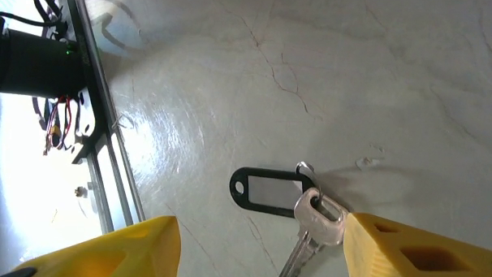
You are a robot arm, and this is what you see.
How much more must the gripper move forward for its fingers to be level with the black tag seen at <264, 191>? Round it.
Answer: About 6 cm
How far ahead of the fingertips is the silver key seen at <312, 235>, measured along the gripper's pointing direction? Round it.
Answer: About 4 cm
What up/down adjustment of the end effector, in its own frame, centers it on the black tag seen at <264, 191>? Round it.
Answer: 4 cm down
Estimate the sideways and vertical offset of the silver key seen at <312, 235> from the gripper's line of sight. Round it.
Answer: 2 cm right; 4 cm down
